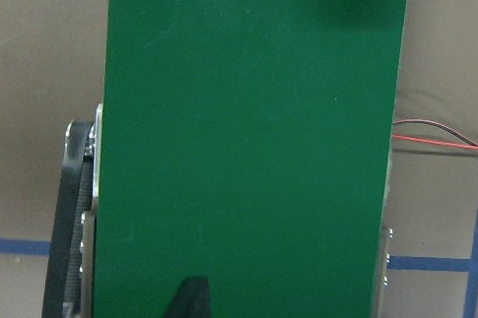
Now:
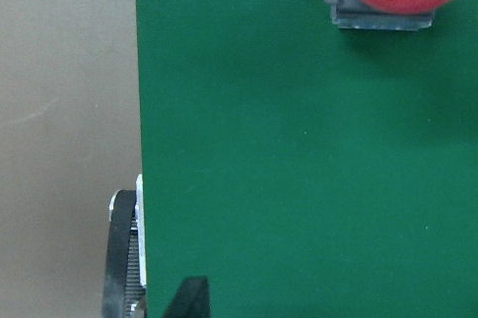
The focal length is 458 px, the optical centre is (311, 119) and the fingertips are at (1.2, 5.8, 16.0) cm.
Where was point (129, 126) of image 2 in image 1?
[83, 67]
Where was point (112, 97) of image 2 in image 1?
[70, 39]
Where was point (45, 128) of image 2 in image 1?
[5, 61]
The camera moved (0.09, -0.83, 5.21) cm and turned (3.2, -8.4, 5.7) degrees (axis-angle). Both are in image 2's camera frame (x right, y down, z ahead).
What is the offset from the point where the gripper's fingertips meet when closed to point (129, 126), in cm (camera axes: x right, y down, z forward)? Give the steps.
Match in image 1: (83, 67)
Lens distortion: small
Without the rotation = (83, 67) rotated by (-3.2, 8.4, -5.7) degrees = (160, 113)
Disparity in x = 160 - 129 = 31 px
Pixels from centre = 160 - 311 = -151 px
Depth = (focal length · move right - pixels from centre · move ahead) / disparity = (458 · 0.09 - (-151) · 5.21) / 31 = (41.22 - (-786.71)) / 31 = 827.93 / 31 = 26.7 cm
Right of the camera = (x - centre x) · depth / focal length = (129 - 311) · 26.7 / 458 = -10.6 cm
Down from the camera = (y - centre y) · depth / focal length = (126 - 119) · 26.7 / 458 = 0.4 cm
From the fingertips = (right, down, depth) - fingertips = (-10.6, 0.4, 26.7) - (1.2, 5.8, 16.0) = (-11.8, -5.4, 10.7) cm
Would the fingertips close on that exact spot? no
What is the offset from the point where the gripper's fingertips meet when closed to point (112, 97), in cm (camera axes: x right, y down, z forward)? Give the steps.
Match in image 1: (70, 39)
Lens distortion: small
Without the rotation = (70, 39) rotated by (-3.2, 8.4, -5.7) degrees = (146, 89)
Disparity in x = 146 - 112 = 34 px
Pixels from centre = 146 - 311 = -165 px
Depth = (focal length · move right - pixels from centre · move ahead) / disparity = (458 · 0.09 - (-165) · 5.21) / 34 = (41.22 - (-859.65)) / 34 = 900.87 / 34 = 26.5 cm
Right of the camera = (x - centre x) · depth / focal length = (112 - 311) · 26.5 / 458 = -11.5 cm
Down from the camera = (y - centre y) · depth / focal length = (97 - 119) · 26.5 / 458 = -1.3 cm
From the fingertips = (right, down, depth) - fingertips = (-11.5, -1.3, 26.5) - (1.2, 5.8, 16.0) = (-12.7, -7.1, 10.5) cm
Would the fingertips close on that exact spot? no
